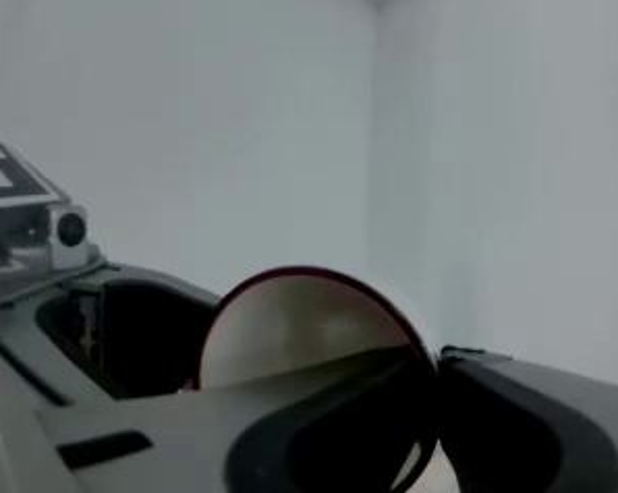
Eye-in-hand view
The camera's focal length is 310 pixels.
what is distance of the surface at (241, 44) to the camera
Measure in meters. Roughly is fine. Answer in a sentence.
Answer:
Its depth is about 0.71 m.
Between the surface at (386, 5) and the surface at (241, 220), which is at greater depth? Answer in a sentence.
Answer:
It would be the surface at (386, 5).
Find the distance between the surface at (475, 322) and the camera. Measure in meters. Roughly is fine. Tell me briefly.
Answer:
0.60 m, roughly.
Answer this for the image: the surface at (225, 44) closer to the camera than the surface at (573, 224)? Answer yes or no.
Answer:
no
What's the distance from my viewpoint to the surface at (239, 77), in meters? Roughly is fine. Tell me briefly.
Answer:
0.72 m from the camera.
